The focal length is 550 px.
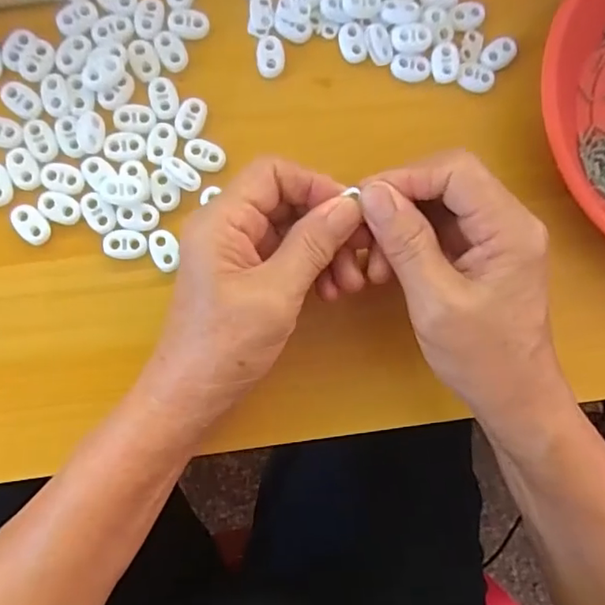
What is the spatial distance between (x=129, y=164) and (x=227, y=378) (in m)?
0.13

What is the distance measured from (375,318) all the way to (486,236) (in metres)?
0.10

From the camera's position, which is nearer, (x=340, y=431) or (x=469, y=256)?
(x=469, y=256)

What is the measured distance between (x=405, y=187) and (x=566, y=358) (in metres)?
0.18

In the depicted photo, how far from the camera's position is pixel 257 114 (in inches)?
12.13

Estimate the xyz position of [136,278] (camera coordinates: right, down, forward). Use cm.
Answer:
(-8.9, -1.3, 29.0)

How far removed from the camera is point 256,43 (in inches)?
12.09

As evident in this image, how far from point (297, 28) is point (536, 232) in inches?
6.85

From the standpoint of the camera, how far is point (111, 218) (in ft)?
0.95

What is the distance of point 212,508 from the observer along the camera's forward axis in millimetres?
809

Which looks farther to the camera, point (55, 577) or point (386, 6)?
point (386, 6)

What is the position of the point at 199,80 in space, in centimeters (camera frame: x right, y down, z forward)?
(-5.7, -12.2, 30.1)

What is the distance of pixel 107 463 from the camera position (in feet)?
0.77

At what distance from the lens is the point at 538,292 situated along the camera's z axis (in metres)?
0.24

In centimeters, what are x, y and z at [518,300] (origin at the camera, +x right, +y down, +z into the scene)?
(8.9, -0.1, 23.7)

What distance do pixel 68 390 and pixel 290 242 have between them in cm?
14.8

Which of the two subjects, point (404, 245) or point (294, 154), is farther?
point (294, 154)

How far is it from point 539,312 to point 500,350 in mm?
25

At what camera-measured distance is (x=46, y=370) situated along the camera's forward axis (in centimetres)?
28.8

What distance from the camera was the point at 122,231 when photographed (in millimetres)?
290

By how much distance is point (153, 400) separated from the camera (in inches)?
9.50
